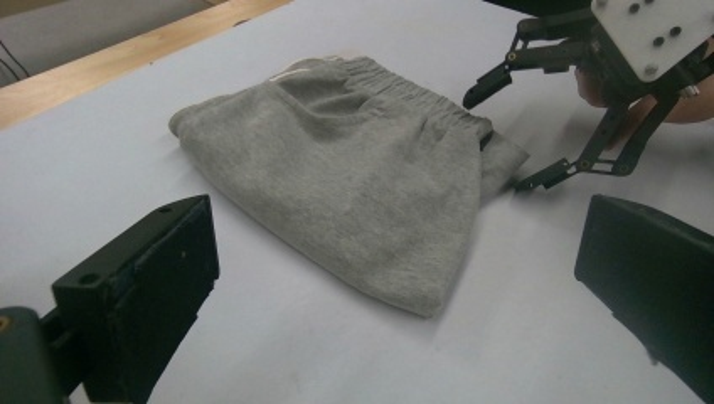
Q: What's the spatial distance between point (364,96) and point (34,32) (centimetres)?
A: 219.7
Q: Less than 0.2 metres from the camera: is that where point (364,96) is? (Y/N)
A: N
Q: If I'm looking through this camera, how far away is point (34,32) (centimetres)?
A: 170.8
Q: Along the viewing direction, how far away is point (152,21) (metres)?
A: 1.832
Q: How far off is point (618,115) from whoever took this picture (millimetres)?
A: 235
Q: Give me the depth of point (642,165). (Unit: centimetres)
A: 30.8
